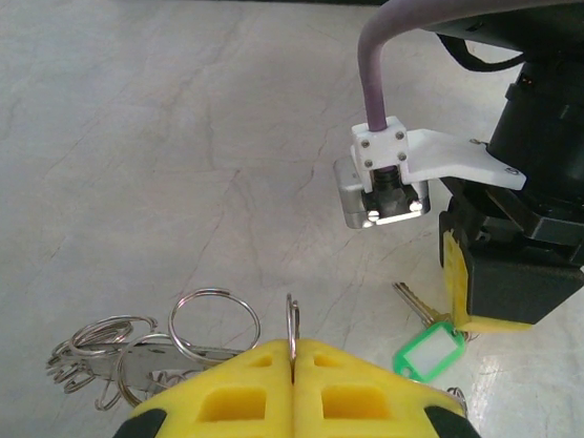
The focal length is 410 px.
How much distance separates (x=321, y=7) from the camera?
41.2cm

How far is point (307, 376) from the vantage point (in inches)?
2.92

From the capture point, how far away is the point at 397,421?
6.1cm

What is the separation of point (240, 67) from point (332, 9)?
134mm

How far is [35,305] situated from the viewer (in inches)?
9.01

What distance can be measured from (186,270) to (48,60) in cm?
22.1

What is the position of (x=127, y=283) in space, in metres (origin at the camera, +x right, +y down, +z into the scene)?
(-0.097, 0.038, 0.242)

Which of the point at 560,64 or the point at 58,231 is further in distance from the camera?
the point at 58,231

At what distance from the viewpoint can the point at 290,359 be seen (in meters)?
0.08

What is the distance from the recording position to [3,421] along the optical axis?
0.20m

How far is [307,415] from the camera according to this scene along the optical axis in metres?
0.06

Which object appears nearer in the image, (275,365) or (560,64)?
(275,365)

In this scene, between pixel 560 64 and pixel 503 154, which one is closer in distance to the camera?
pixel 560 64

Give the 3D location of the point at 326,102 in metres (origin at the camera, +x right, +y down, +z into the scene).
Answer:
(0.028, -0.097, 0.341)

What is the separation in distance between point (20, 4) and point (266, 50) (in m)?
0.22

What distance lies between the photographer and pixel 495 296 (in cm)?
20.5

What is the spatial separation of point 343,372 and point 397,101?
0.32 m

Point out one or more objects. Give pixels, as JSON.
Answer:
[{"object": "keyring", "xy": [292, 312]}]
